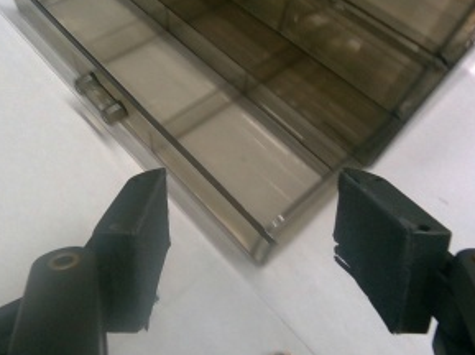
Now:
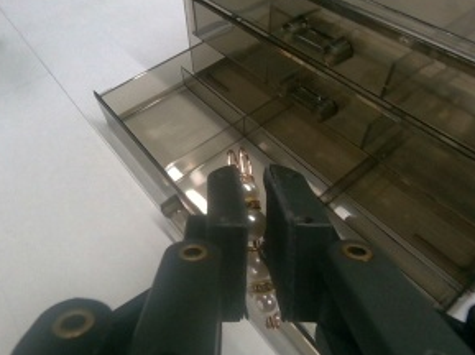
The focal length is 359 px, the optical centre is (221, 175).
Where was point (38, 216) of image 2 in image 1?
out of view
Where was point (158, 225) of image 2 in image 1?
[72, 107]
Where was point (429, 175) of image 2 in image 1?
[335, 49]
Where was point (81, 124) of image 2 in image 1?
out of view
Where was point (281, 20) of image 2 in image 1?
out of view
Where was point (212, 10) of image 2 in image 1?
out of view
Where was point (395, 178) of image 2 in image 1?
[306, 59]
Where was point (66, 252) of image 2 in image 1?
out of view
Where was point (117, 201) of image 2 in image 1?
[27, 83]
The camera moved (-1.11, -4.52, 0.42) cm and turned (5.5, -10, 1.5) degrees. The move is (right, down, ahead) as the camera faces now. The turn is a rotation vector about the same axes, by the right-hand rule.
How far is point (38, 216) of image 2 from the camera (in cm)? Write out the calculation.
In image 1: out of view, so can't triangulate
Depth ≈ 21.4 cm
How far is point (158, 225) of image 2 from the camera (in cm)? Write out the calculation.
In image 1: (72, 107)
Lens distortion: small
With the camera's turn undone = (72, 107) rotated by (-5.5, 10, -1.5) degrees = (141, 148)
Shift in y = 148 − 225 = -77 px
Pixels from centre = 148 − 175 = -27 px
Depth = (focal length × move down − pixels from centre × move ahead) / shift = (359 × (-4.52) − (-27) × 0.42) / (-77) = (-1622.68 − (-11.34)) / (-77) = -1611.34 / (-77) = 20.9 cm
